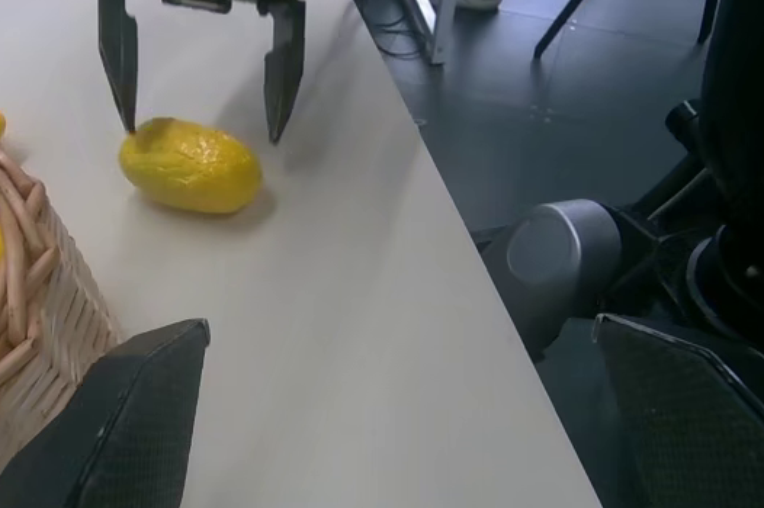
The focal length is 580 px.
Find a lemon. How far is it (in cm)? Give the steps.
Position in the image: (188, 166)
Endpoints: (120, 149), (260, 184)
Span in pixels = √((260 - 120)² + (184 - 149)²) = 144 px
True span ≈ 7.5 cm
Distance = focal length × true span / span in pixels = 580 × 7.5 / 144 = 30.2 cm
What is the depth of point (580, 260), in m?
0.401
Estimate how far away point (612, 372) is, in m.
0.100
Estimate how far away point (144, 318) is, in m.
0.273
